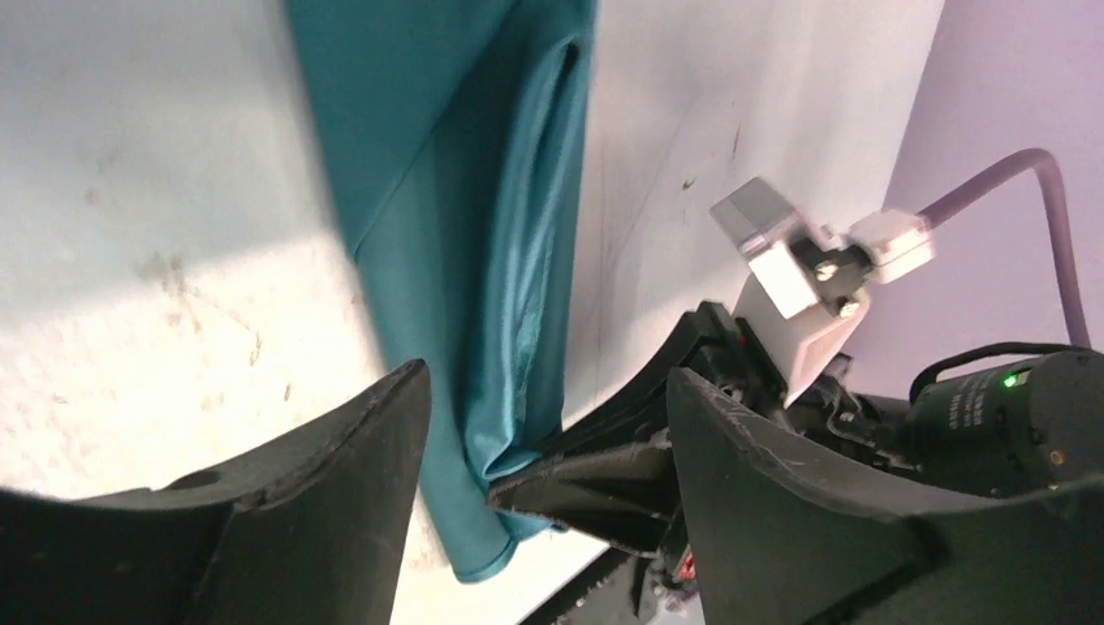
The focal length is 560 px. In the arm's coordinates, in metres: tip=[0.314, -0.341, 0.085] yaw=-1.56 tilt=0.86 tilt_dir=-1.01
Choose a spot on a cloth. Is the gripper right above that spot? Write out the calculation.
Cloth: pixel (447, 81)
Spot straight below the gripper: (411, 303)
Error right in the image: about 0.019 m
Error up in the image: about 0.070 m
Image right, in the arm's axes = (cos(yaw), sin(yaw)) = (cos(-1.56), sin(-1.56)) = (0.011, -1.000)
Image up, in the arm's axes = (-sin(yaw), cos(yaw)) = (1.000, 0.011)
Move = error right * image right + error up * image up = 0.019 * (0.011, -1.000) + 0.070 * (1.000, 0.011) = (0.070, -0.018) m
Goal = tip + move = (0.314, -0.341) + (0.070, -0.018) = (0.384, -0.359) m
Length of the move = sqrt(0.070^2 + (-0.018)^2) = 0.072 m
Lined up (within 0.02 m)? 0.072 >= 0.02, so no
